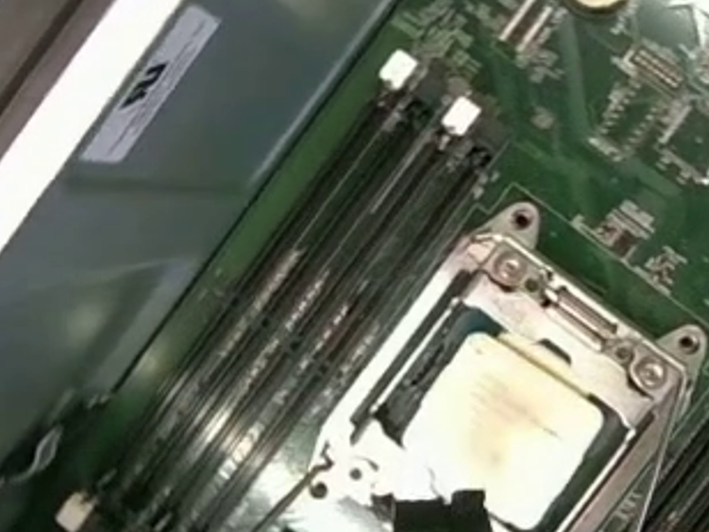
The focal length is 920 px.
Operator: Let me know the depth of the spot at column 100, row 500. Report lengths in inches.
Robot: Approx. 10.1 inches
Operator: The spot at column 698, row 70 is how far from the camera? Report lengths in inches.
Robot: Approx. 9.5 inches
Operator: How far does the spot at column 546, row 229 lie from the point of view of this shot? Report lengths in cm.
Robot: Approx. 24.9 centimeters
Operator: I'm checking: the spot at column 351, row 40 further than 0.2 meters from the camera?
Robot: Yes
